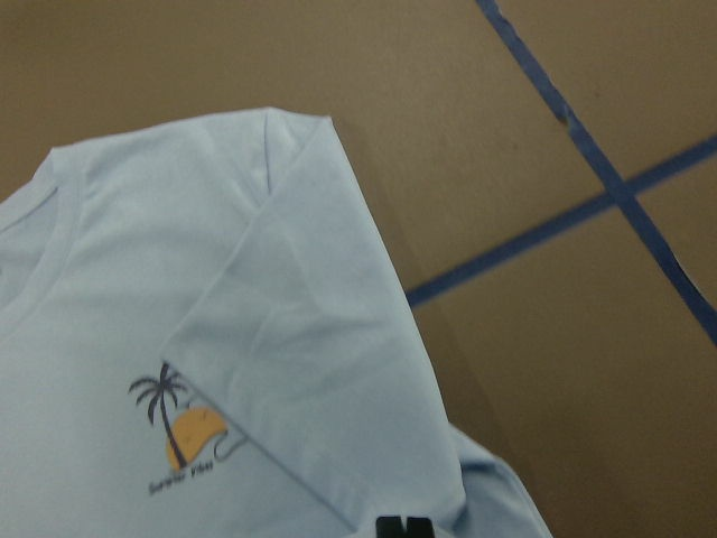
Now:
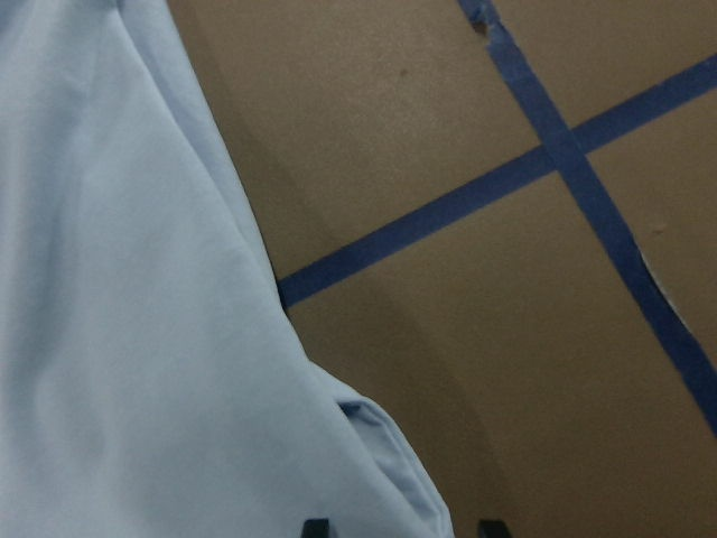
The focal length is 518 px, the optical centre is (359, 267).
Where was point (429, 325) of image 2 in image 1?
[537, 301]
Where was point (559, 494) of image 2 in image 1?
[629, 406]
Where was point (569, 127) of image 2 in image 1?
[623, 179]
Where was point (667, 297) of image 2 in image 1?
[693, 282]
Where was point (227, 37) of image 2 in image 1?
[397, 127]
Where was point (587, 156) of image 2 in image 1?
[636, 196]
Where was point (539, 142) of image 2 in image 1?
[604, 189]
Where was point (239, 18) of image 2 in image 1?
[404, 115]
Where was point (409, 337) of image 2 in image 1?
[524, 309]
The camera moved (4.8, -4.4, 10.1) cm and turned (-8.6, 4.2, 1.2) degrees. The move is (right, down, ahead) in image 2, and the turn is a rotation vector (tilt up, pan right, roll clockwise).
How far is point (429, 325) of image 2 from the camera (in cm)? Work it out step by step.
In image 1: (537, 301)
Lens distortion: small
With the camera's turn undone = (537, 301) rotated by (8.6, -4.2, -1.2) degrees = (496, 220)
Parallax in y = 220 − 325 = -105 px
Pixels from centre = 220 − 267 = -47 px
Depth = (focal length × move down − pixels from centre × move ahead) ÷ parallax = (518 × (-4.4) − (-47) × 10.1) ÷ (-105) = (-2279.2 − (-474.7)) ÷ (-105) = -1804.5 ÷ (-105) = 17.2 cm
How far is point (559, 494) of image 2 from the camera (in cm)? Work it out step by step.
In image 1: (629, 406)
Lens distortion: small
With the camera's turn undone = (629, 406) rotated by (8.6, -4.2, -1.2) degrees = (578, 317)
Parallax in y = 317 − 494 = -177 px
Pixels from centre = 317 − 267 = 50 px
Depth = (focal length × move down − pixels from centre × move ahead) ÷ parallax = (518 × (-4.4) − 50 × 10.1) ÷ (-177) = (-2279.2 − 505) ÷ (-177) = -2784.2 ÷ (-177) = 15.7 cm
